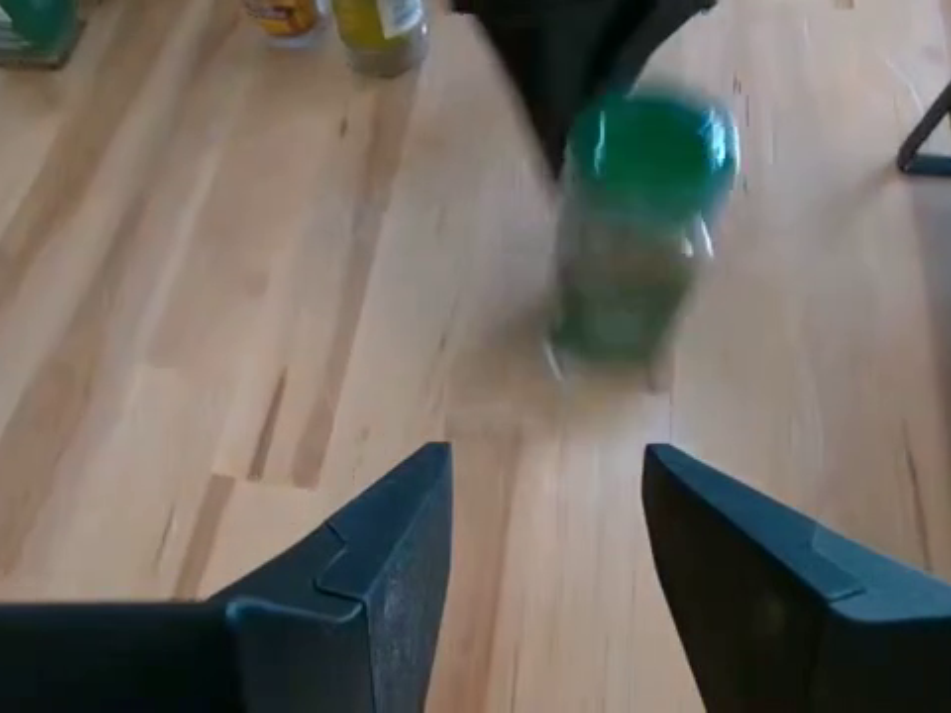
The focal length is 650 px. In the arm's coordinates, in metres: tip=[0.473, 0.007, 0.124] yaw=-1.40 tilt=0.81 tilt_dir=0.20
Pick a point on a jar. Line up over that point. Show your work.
Jar: at (640, 218)
Going straight down, the gripper lands at: (533, 574)
Gap right in the image ≈ 0.029 m
Gap up in the image ≈ 0.082 m
Image right, in the arm's axes = (cos(yaw), sin(yaw)) = (cos(-1.40), sin(-1.40)) = (0.170, -0.985)
Image up, in the arm's axes = (-sin(yaw), cos(yaw)) = (0.985, 0.170)
Move = gap right × image right + gap up × image up = 0.029 × (0.170, -0.985) + 0.082 × (0.985, 0.170) = (0.086, -0.015) m
Goal = tip + move = (0.473, 0.007) + (0.086, -0.015) = (0.559, -0.008) m
Length of the move = √(0.086² + (-0.015)²) = 0.087 m
Lined up already (within 0.02 m)? 0.087 ≥ 0.02, so no
